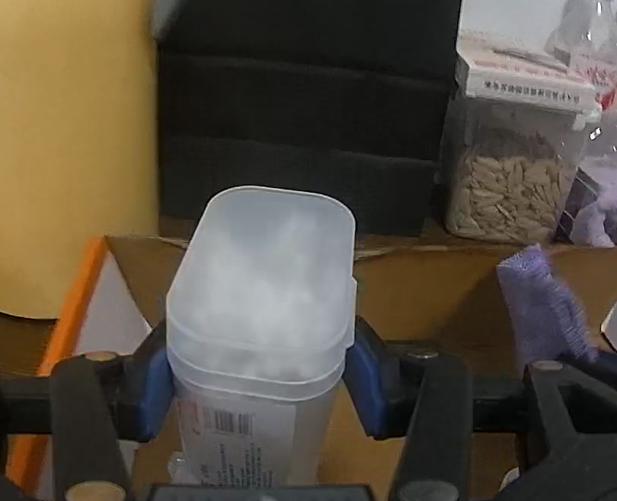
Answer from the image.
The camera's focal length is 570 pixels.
Which is nearest the camera out of the yellow thermos jug at (47, 78) and the translucent plastic container at (260, 291)?
the translucent plastic container
Which is nearest the camera out of the surface at (80, 279) and the seed jar at (512, 170)?
the surface at (80, 279)
Which is nearest the camera out of the cloth at (542, 307) and the black paper bag at (306, 25)?
the cloth
Which is nearest the camera out of the open cardboard box at (116, 291) and the surface at (445, 84)?
the open cardboard box at (116, 291)
